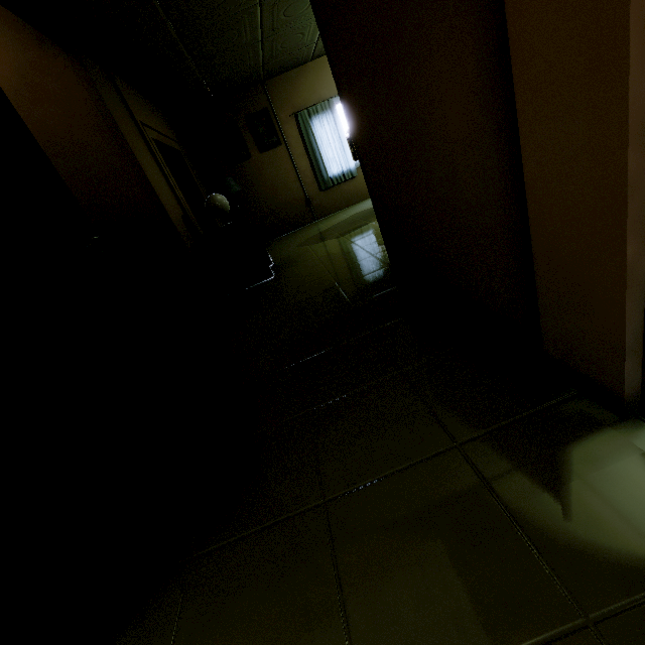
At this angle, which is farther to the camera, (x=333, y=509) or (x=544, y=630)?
(x=333, y=509)

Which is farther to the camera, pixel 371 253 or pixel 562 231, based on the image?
pixel 371 253

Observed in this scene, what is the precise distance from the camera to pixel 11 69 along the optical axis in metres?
3.02

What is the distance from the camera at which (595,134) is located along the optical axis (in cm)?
71

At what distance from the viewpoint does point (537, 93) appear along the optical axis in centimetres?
80

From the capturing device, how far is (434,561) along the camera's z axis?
2.77 ft

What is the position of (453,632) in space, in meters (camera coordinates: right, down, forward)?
(0.29, 0.69, 0.72)

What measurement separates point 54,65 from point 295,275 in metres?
3.02

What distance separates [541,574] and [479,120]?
1.33 metres

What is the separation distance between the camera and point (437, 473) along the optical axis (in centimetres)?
105

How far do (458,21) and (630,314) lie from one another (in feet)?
3.32

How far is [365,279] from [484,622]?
2.39 m

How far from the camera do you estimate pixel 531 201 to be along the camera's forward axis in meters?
0.96

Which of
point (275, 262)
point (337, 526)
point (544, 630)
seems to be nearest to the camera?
point (544, 630)

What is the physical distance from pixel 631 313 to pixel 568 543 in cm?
59

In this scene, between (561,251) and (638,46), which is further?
(561,251)

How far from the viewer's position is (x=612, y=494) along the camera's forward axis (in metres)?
0.83

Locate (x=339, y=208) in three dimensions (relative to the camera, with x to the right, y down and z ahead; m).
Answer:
(0.38, -2.63, 7.41)

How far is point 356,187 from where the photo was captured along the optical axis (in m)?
7.30

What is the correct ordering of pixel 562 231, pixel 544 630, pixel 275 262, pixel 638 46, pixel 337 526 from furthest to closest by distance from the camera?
pixel 275 262 > pixel 337 526 > pixel 562 231 > pixel 544 630 > pixel 638 46

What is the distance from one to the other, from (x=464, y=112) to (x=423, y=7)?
0.39 m

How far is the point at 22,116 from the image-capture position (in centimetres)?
316

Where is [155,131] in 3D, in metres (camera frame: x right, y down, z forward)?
(-2.39, -2.74, 4.62)
